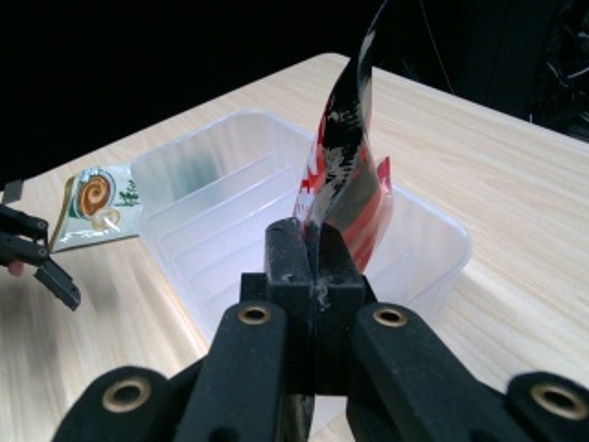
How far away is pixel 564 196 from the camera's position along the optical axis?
370 millimetres

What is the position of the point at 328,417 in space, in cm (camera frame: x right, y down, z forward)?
(2.0, 11.7, 24.0)

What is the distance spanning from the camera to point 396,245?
0.939 feet

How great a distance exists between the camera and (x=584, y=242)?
0.332 metres

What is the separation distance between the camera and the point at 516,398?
0.182ft

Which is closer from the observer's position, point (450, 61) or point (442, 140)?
point (442, 140)

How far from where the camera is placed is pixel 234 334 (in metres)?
0.064

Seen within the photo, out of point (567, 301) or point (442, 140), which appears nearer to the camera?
point (567, 301)

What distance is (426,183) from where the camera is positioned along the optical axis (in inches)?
15.83

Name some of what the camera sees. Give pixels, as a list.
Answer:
- red snack packet (343, 175)

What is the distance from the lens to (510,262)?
324mm

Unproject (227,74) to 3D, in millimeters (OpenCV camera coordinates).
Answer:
(-189, -409, 1102)

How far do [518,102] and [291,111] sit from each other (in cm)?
113.3

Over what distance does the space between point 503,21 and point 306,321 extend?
4.902 feet

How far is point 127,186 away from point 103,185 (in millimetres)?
27

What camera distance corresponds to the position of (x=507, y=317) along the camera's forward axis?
29.0cm

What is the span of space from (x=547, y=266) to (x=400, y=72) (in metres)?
1.408
